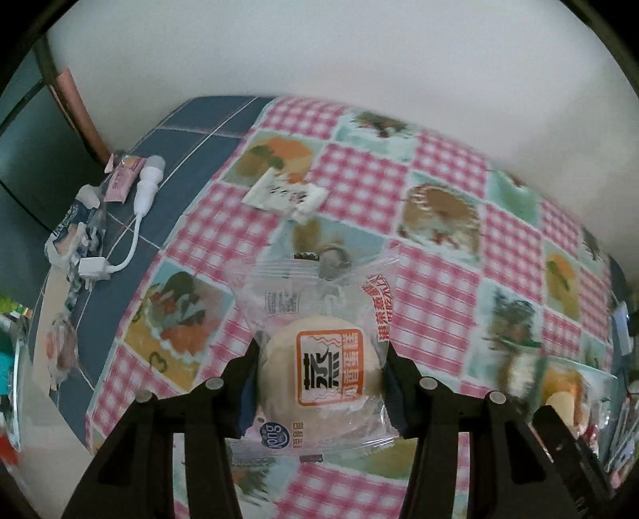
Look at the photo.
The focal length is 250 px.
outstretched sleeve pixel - Not visible
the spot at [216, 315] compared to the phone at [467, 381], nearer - Not in this picture
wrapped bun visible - True
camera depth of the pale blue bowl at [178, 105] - Not in the image
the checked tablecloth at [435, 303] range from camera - 24.0 cm
